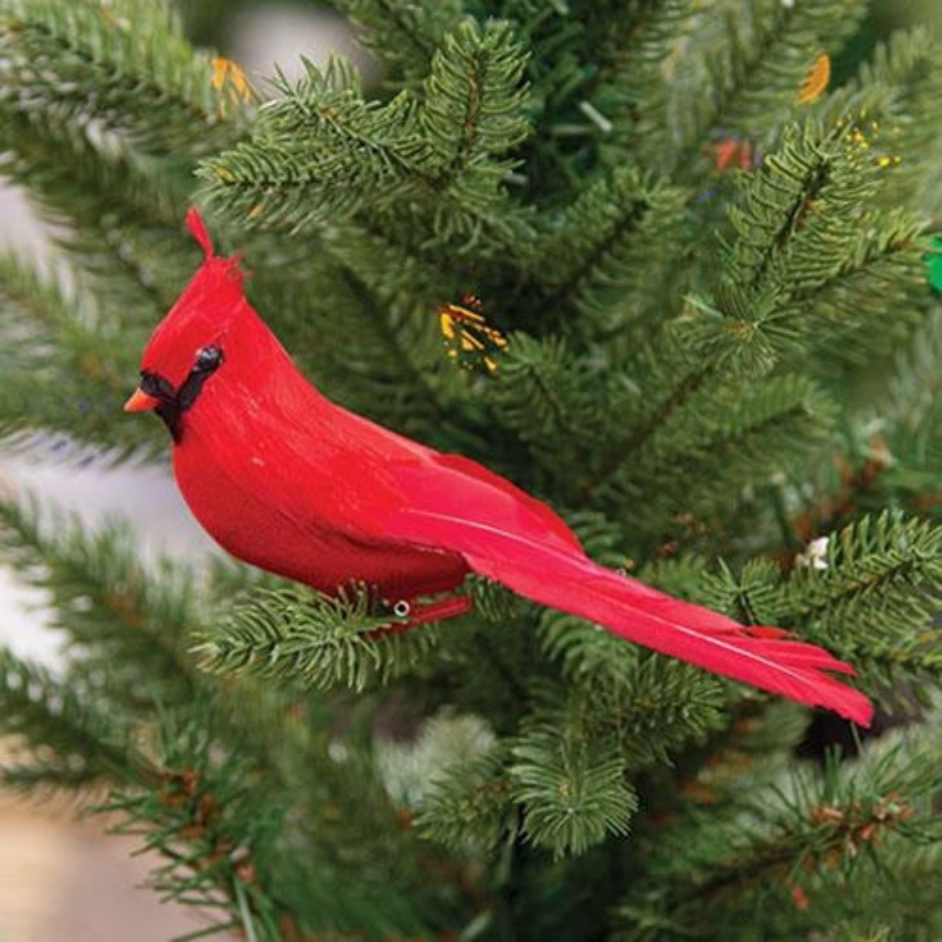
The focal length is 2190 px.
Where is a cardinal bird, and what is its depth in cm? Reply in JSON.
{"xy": [402, 503], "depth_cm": 49.5}
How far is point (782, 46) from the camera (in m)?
0.558
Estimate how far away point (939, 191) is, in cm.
61.6
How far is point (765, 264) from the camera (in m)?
0.477
